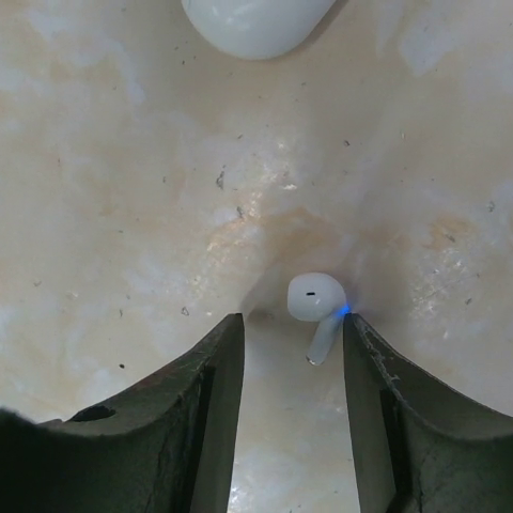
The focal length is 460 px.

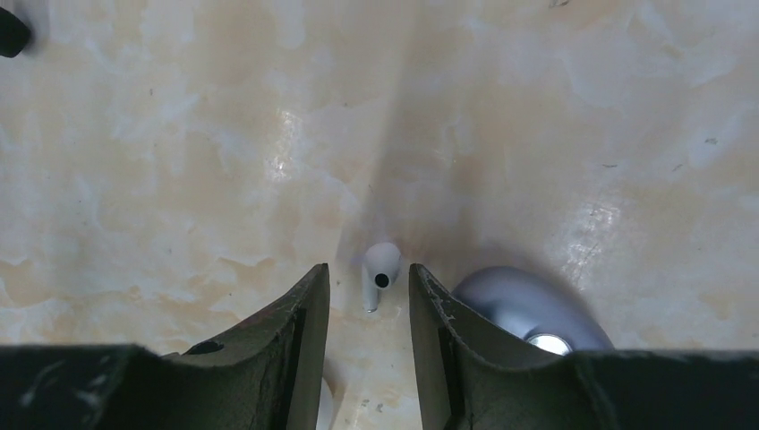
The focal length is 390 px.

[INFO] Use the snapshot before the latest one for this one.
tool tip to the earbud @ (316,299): 1.1 cm
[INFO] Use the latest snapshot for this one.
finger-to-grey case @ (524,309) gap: 5.7 cm
